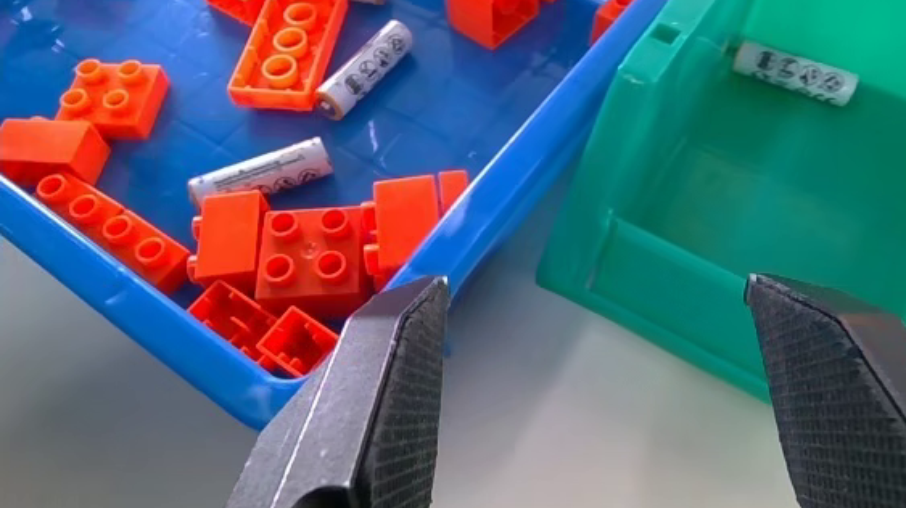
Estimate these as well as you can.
If the silver-grey battery near (359,76) is tapped gently on its right side as the camera sees it, so it shifts a bit, are the orange brick near (119,97) and the silver-grey battery near (359,76) closer together or further apart afterwards? Answer: Closer together
If a wiper moved rightward across the whole photo, which would it pass later, the silver-grey battery near (359,76) or the orange brick near (119,97)? Answer: The silver-grey battery
